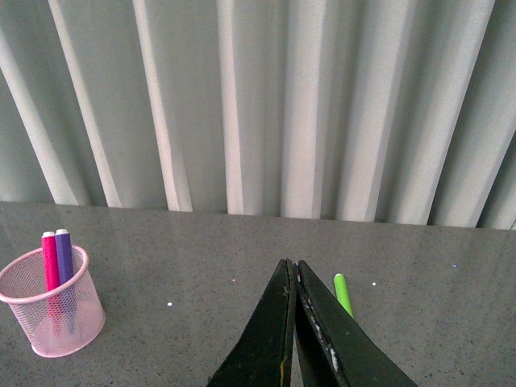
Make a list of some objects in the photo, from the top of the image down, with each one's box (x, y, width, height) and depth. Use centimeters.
white curtain: [0, 0, 516, 229], 54.2 cm
purple marker: [55, 229, 22, 104], 36.8 cm
pink marker: [41, 232, 19, 103], 36.4 cm
pink mesh cup: [0, 246, 105, 112], 33.9 cm
green marker: [334, 273, 19, 45], 46.2 cm

